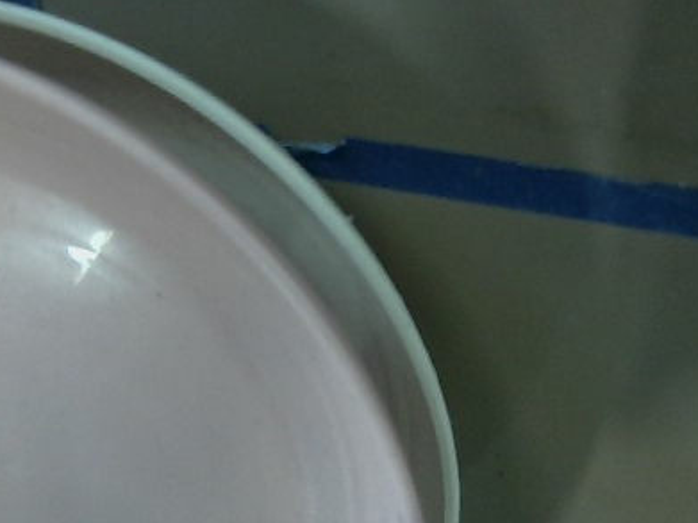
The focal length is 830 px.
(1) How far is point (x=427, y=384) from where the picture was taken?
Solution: Approx. 6.9 inches
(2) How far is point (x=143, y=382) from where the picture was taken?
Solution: Approx. 7.3 inches
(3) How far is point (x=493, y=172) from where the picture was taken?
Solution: Approx. 6.4 inches
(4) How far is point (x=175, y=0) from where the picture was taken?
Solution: Approx. 6.5 inches
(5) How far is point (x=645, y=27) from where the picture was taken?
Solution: Approx. 5.7 inches
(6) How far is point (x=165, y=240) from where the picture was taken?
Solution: Approx. 6.5 inches
